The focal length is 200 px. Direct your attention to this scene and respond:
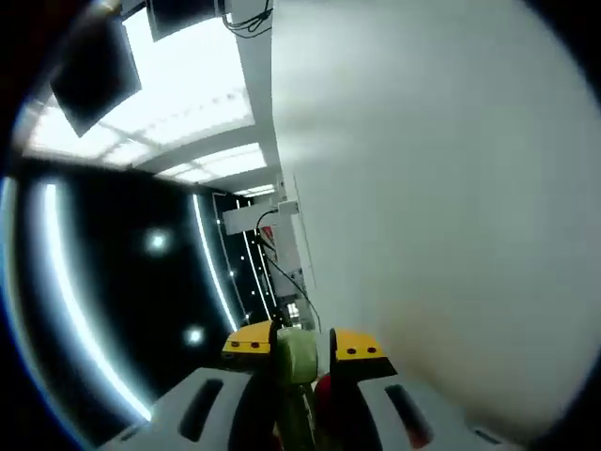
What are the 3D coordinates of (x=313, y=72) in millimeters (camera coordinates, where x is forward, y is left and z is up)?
(136, -2, 142)

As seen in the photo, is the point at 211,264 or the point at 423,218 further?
the point at 211,264

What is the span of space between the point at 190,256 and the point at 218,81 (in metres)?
3.207

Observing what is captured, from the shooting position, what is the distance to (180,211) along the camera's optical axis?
323.0cm

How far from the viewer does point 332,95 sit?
4.50 inches

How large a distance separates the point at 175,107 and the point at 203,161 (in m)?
1.589

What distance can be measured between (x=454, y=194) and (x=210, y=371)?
0.332ft

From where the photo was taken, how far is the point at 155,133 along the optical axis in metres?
1.308

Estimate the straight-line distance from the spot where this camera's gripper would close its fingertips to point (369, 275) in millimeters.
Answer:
39

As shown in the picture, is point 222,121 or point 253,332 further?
point 222,121

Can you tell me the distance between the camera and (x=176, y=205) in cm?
309.6

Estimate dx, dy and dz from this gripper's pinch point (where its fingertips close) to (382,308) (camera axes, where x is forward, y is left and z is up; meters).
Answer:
(-0.009, -0.036, 0.005)

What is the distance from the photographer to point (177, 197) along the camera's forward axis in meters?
3.174

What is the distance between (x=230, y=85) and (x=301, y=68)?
1.444 m

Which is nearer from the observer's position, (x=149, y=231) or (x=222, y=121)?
(x=222, y=121)

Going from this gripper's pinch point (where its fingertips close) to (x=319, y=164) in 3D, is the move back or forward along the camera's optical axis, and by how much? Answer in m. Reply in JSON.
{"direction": "forward", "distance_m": 0.075}

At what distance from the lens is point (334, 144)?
0.462 ft

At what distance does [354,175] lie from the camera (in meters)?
0.119

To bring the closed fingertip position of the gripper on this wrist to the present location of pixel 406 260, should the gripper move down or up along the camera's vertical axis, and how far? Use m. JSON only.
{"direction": "up", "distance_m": 0.043}

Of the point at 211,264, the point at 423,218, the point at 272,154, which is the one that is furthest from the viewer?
the point at 211,264

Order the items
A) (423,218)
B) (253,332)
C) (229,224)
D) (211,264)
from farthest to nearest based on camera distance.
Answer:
(229,224) > (211,264) > (253,332) > (423,218)

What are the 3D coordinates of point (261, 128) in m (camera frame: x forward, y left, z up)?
(2.090, 0.591, 1.234)

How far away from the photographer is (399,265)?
89 mm

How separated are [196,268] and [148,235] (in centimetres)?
131.6

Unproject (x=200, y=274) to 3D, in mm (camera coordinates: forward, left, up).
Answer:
(3465, 2201, -849)

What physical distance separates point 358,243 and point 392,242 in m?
0.050

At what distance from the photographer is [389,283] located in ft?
0.338
